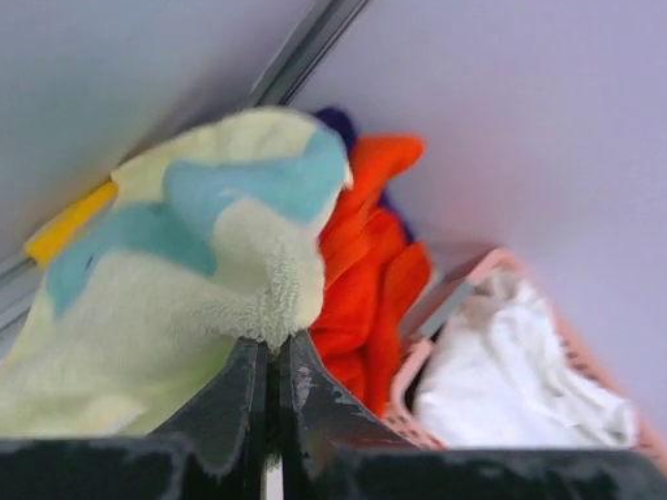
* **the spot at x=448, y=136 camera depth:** 0.52 meters
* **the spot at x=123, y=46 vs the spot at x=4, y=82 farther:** the spot at x=123, y=46
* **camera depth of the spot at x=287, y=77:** 0.55 meters
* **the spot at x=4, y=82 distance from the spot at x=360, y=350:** 0.32 meters
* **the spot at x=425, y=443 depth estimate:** 0.43 meters
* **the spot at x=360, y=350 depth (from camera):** 0.46 meters
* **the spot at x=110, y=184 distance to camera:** 0.45 meters
